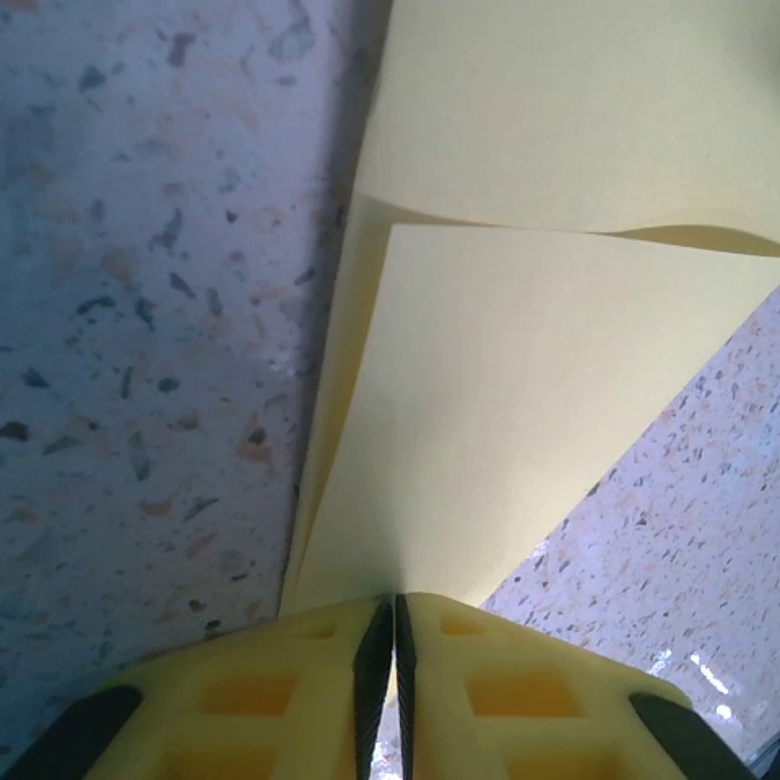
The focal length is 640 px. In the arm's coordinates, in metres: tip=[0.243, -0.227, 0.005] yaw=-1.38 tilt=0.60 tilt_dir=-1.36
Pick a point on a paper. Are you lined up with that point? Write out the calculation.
Paper: at (671, 125)
Where the gripper would land if lowered straight down: (382, 621)
Gap right in the image ≈ 0.044 m
Gap up in the image ≈ 0.066 m
Image right, in the arm's axes = (cos(yaw), sin(yaw)) = (cos(-1.38), sin(-1.38)) = (0.190, -0.982)
Image up, in the arm's axes = (-sin(yaw), cos(yaw)) = (0.982, 0.190)
Move = gap right × image right + gap up × image up = 0.044 × (0.190, -0.982) + 0.066 × (0.982, 0.190) = (0.073, -0.031) m
Target = tip + move = (0.243, -0.227) + (0.073, -0.031) = (0.316, -0.258) m
Distance to move = √(0.073² + (-0.031)²) = 0.079 m
Lined up (within 0.02 m)? 0.079 ≥ 0.02, so no
